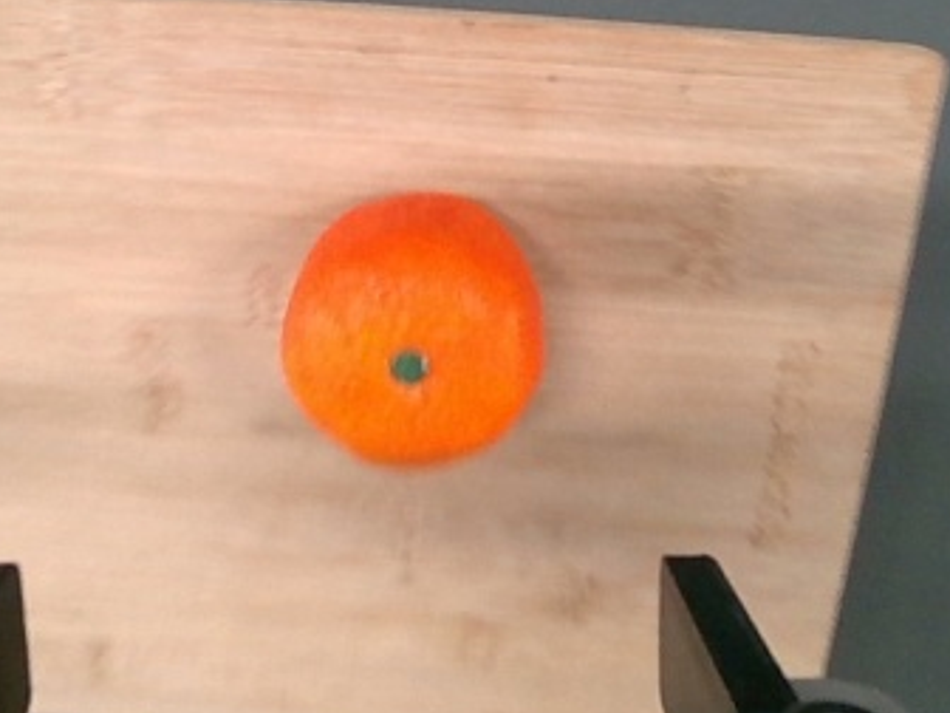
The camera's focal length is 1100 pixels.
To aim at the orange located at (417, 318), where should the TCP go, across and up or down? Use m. 0.010 m right / 0.031 m up
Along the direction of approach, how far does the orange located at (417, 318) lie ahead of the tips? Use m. ~0.092 m
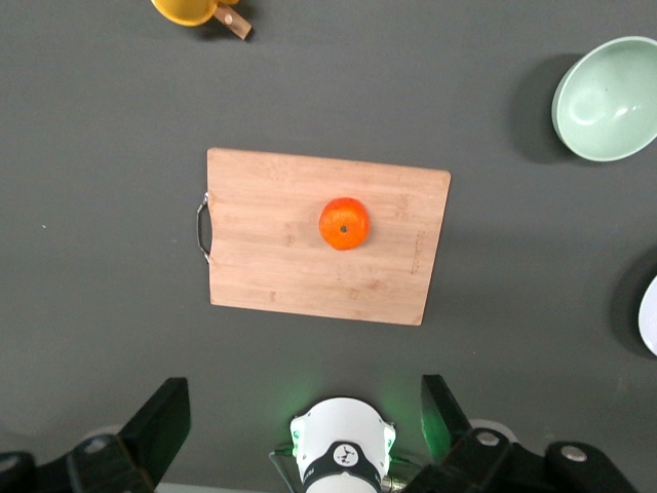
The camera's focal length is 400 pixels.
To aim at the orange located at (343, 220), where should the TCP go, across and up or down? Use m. 0.025 m right / 0.071 m up
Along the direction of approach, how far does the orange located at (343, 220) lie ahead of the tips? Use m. ~0.345 m
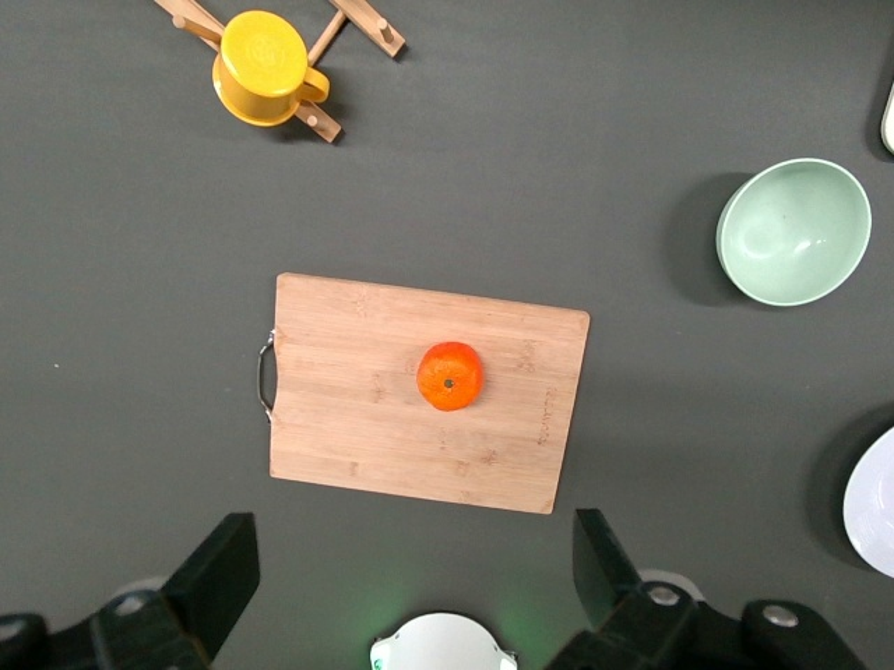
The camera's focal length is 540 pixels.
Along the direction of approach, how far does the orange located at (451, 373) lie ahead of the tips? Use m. ~0.361 m
